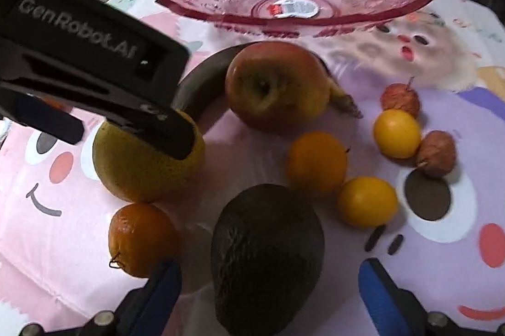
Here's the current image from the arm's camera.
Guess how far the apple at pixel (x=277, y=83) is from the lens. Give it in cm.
approx. 15.6 cm
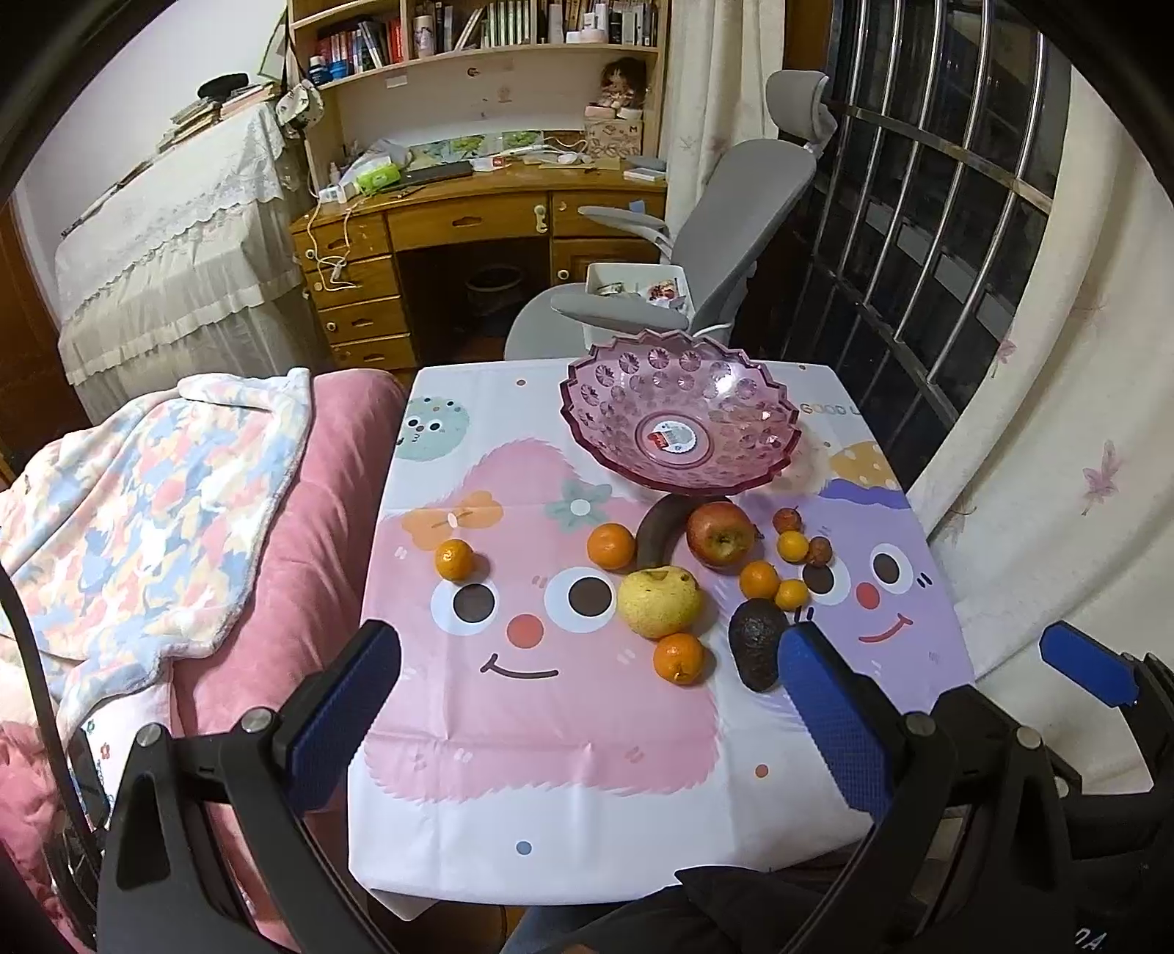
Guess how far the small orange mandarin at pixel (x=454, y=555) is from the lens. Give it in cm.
approx. 41.3 cm
